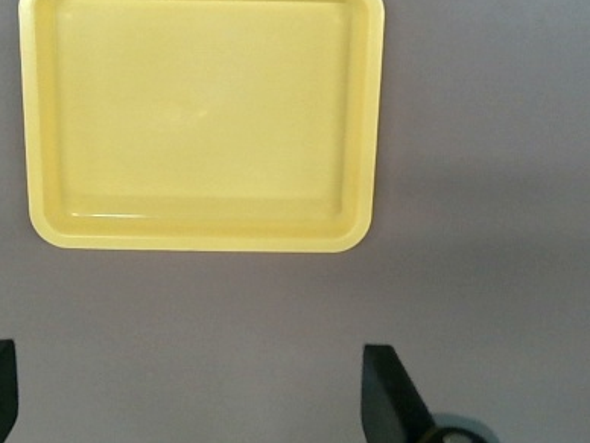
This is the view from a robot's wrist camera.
From the wrist camera view, how far is the yellow tray located at [203, 105] from the fingertips? Answer in mm. Leave out the unit.
430
